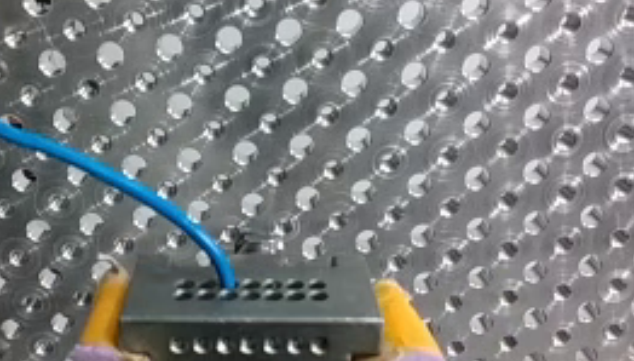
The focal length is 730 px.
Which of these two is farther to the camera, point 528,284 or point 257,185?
point 528,284

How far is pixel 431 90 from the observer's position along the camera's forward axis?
25.0cm

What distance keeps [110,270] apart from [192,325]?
155 mm

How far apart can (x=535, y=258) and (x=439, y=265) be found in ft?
0.115

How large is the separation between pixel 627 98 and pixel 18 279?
225mm

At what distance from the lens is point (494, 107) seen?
25.4 centimetres

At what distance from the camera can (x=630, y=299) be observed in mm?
285

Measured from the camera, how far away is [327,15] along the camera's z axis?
239mm

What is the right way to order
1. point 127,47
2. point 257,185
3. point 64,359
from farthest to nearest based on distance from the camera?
point 64,359 > point 257,185 > point 127,47

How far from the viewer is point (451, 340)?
28.7cm

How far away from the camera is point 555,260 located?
0.909ft

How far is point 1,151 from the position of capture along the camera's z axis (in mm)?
246

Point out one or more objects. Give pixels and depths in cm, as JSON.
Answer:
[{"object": "connector", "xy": [248, 337], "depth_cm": 12.3}]

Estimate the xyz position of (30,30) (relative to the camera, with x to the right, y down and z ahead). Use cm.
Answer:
(-9.4, -4.9, 23.3)

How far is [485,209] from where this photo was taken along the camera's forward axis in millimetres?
268

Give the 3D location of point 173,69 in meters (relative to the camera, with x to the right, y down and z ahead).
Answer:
(-0.048, -0.037, 0.241)

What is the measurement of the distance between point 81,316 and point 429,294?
0.437ft

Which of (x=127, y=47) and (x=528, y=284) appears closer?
(x=127, y=47)
